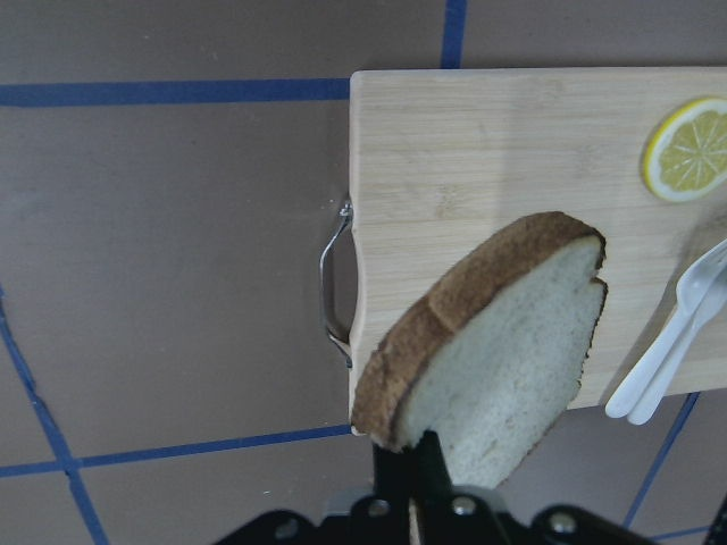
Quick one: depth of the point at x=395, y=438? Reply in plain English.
I'd say 14.6 centimetres.
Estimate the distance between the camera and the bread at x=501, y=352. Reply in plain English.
Maybe 17.0 centimetres.
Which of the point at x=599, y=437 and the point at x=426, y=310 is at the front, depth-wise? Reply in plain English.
The point at x=426, y=310, I think.
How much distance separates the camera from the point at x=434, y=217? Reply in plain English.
27.9 centimetres, roughly.
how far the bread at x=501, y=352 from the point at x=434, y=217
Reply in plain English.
Around 12.1 centimetres, point to point.
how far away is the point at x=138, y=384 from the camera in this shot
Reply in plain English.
The point at x=138, y=384 sits about 32.2 centimetres away.
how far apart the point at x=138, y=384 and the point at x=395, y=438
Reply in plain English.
It comes to 23.2 centimetres.
